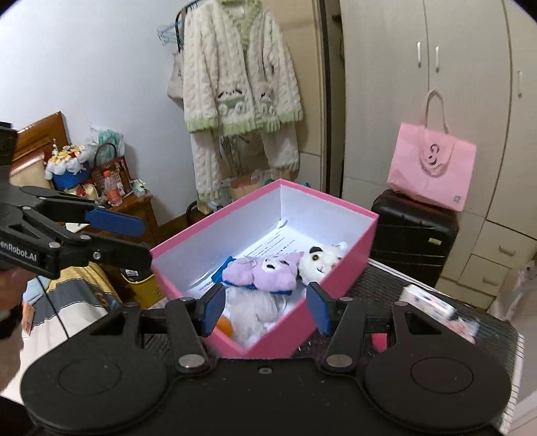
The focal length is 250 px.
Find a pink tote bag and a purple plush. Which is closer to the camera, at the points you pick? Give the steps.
Pink tote bag: at (431, 168), depth ≈ 73.3 cm
Purple plush: at (273, 273), depth ≈ 33.0 cm
Depths: 33.0 < 73.3
Closer: purple plush
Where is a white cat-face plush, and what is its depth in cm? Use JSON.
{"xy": [315, 264], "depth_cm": 34.6}
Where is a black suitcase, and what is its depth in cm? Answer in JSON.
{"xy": [415, 236], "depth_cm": 79.8}
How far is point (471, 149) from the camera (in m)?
0.620
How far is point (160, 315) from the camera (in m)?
0.092
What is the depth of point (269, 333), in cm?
21.7
